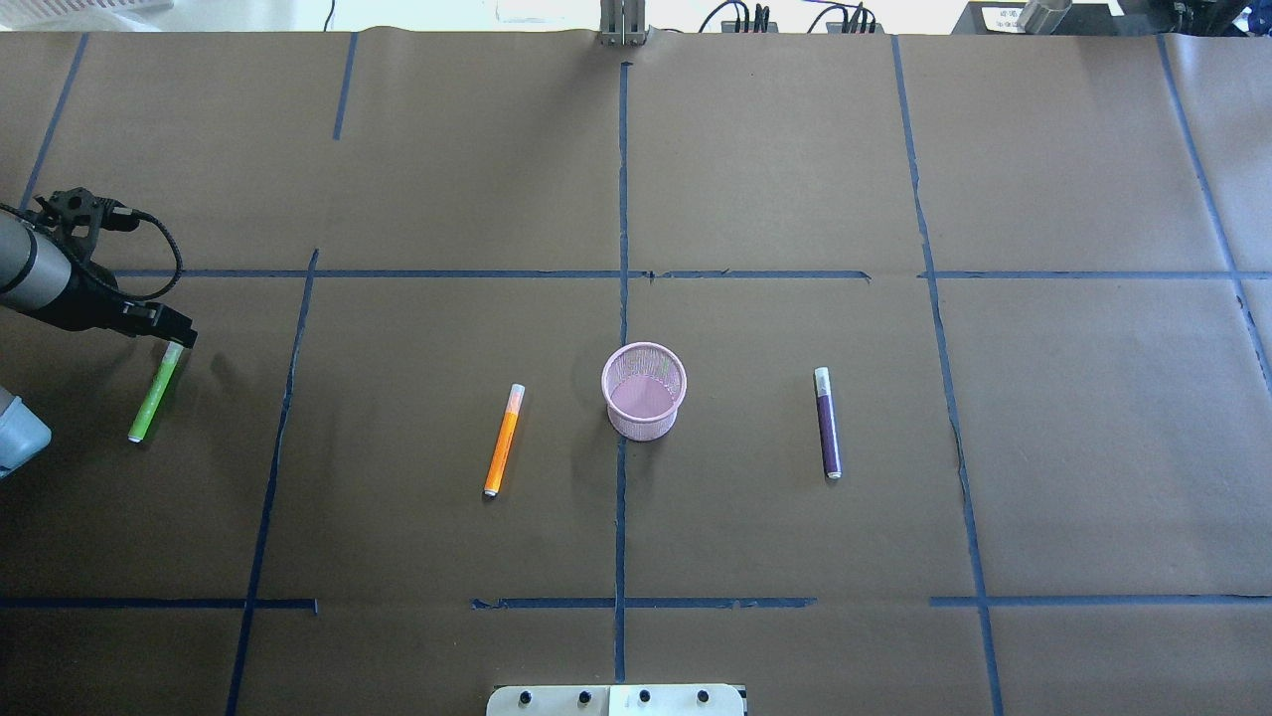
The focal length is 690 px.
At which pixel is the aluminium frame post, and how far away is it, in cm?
(623, 22), 98.9 cm
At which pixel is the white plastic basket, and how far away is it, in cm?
(40, 9), 112.9 cm
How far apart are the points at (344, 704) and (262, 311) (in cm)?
47.9
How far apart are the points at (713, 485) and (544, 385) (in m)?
0.236
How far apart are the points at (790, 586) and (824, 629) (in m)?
0.057
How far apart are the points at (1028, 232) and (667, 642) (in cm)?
70.6
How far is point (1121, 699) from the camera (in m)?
0.730
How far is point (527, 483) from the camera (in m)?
0.801
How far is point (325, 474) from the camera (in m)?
0.801
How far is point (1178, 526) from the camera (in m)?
0.793
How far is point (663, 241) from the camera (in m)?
0.919
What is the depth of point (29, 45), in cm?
102.5
